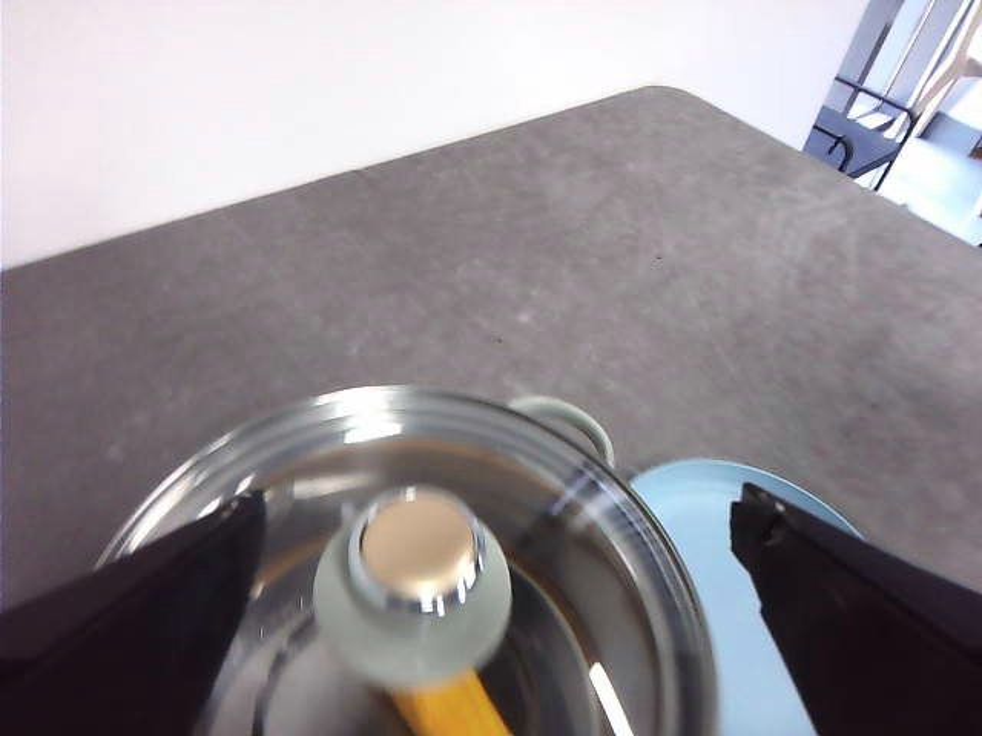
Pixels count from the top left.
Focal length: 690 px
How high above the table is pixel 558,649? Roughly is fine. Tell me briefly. It's 5 cm up.
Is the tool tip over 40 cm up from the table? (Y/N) N
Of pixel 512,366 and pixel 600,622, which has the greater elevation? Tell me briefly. Pixel 600,622 is higher.
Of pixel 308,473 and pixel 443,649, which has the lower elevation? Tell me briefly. It's pixel 308,473.
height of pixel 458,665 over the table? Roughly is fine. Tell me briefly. Its height is 16 cm.
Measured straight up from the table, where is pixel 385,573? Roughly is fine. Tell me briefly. It's 19 cm up.
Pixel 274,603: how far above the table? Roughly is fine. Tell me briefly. Its height is 7 cm.
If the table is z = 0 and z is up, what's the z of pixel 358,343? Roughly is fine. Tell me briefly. Its height is 0 cm.
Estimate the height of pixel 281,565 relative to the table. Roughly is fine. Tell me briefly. It's 9 cm up.
